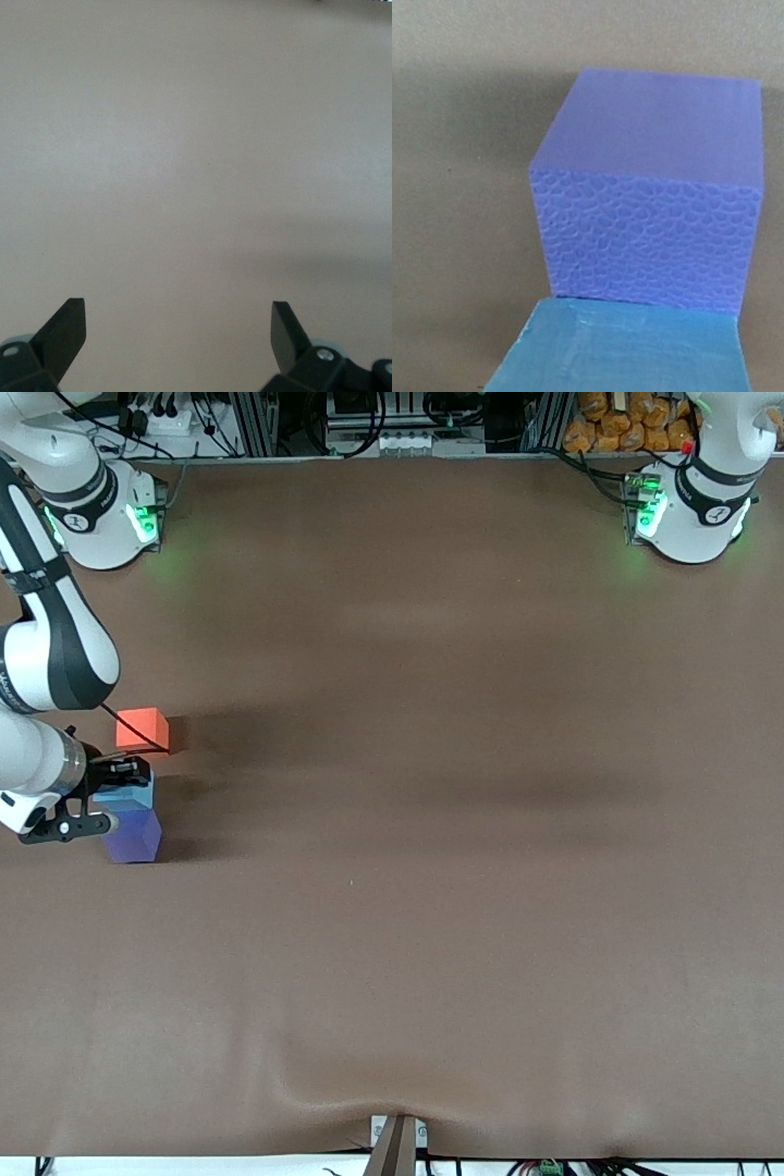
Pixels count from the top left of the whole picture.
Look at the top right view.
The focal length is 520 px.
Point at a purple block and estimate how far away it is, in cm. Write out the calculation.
Position in the image: (649, 203)
Edge pixels: (530, 180), (761, 198)
Size in pixels = sqrt((761 - 530)^2 + (198 - 180)^2) = 232 px
True size ≈ 5.7 cm
Distance from the camera = focal length * true size / size in pixels = 520 * 5.7 / 232 = 12.8 cm
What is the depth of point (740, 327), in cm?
22.7
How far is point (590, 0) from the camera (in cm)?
18.9
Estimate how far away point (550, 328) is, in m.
0.135
